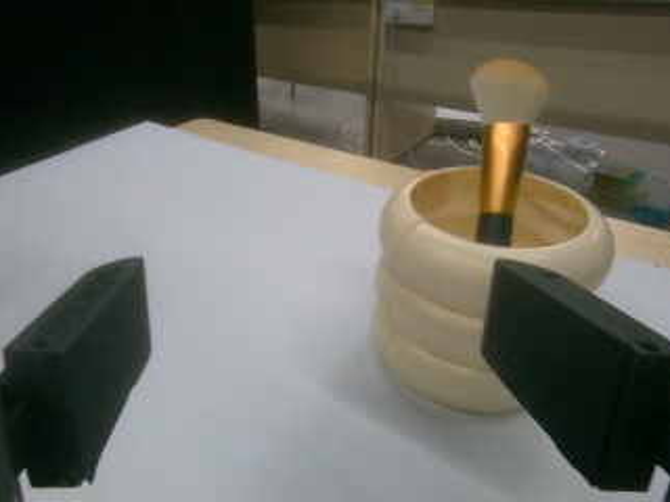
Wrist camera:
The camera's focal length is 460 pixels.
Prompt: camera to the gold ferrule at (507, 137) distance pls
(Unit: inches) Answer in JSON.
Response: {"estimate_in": 8.8}

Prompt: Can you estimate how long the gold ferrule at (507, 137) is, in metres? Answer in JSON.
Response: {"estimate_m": 0.044}

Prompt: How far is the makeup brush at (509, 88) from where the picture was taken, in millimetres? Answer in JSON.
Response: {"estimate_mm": 220}

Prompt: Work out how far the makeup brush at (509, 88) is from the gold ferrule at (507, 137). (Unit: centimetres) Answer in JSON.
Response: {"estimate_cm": 2.3}

